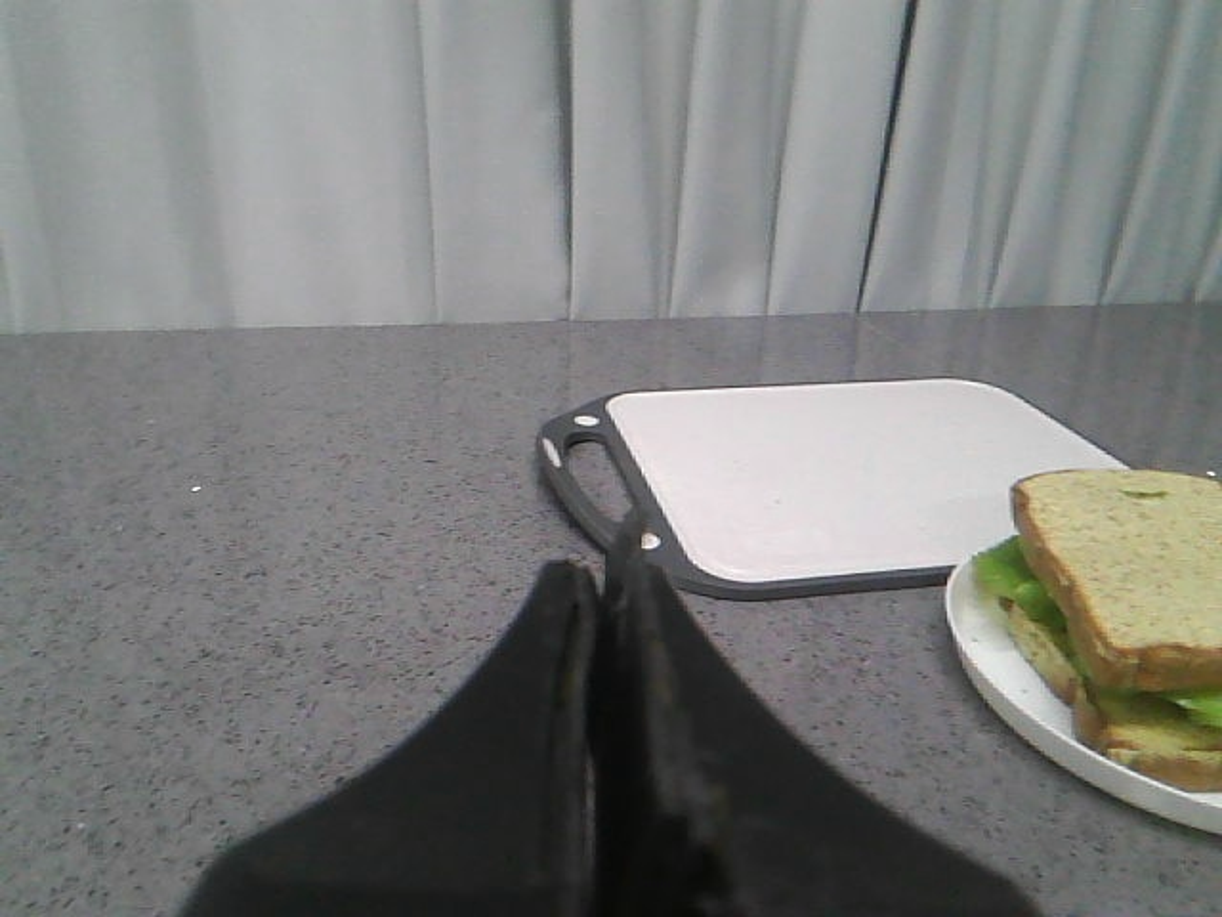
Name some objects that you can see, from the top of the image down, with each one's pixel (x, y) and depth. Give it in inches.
white cutting board: [764, 486], 21.1 in
sandwich: [1108, 585], 14.2 in
white plate: [1007, 682], 15.4 in

